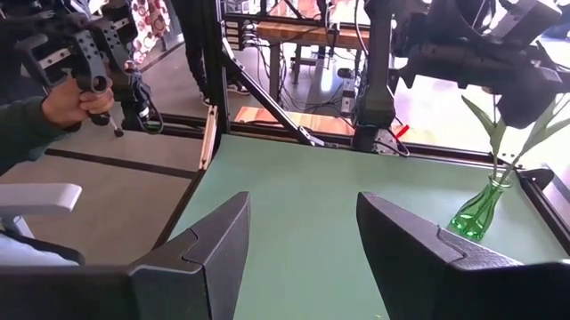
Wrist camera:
Tell me the distance from the viewpoint to the point at 290,66. A rough figure will do. Write numbers in words.
=> ten feet
Tell me the distance from the viewpoint to the point at 109,248. A rough figure will do. Write numbers in words.
=> five feet
Tell me the distance from the viewpoint to the point at 65,142. A rough figure will do. Write numbers in words.
=> seven feet
Tell me the distance from the viewpoint to the point at 182,84. A rough figure will do. Write numbers in words.
=> ten feet
Tell me the distance from the viewpoint to the point at 150,148. A rough figure will do. Write numbers in words.
=> seven feet
Tell me the distance from the viewpoint to the point at 262,124. A rough figure will do. Write numbers in words.
=> three feet
the point at 322,259 further than 4 feet from cam
=> nope
Between the point at 109,248 and the point at 322,259, how far is it? A rough figure will do. Write numbers in words.
=> five feet
